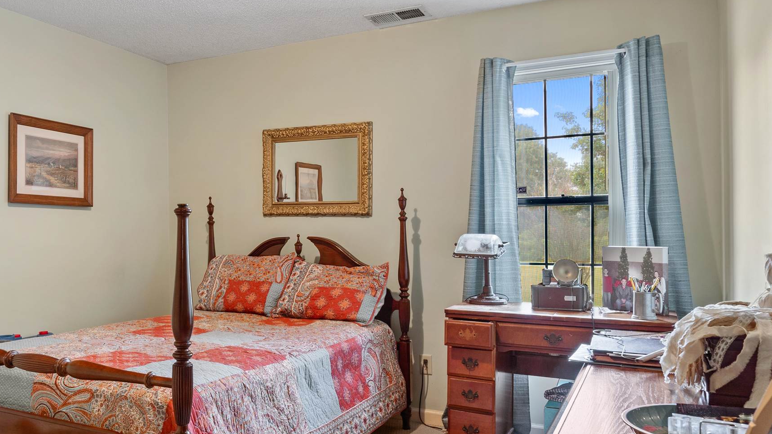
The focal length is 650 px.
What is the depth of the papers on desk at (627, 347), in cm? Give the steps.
Endpoints: (589, 344), (664, 350)
True size ~ 21.1 cm
Size in the image = sqrt((664 - 589)**2 + (350 - 344)**2) = 75 px
Depth = focal length * true size / size in the image = 650 * 21.1 / 75 = 182.9 cm
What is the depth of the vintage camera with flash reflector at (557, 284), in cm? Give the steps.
Endpoints: (531, 289), (588, 289)
True size ~ 29.5 cm
Size in the image = 588 - 531 = 57 px
Depth = focal length * true size / size in the image = 650 * 29.5 / 57 = 336.4 cm
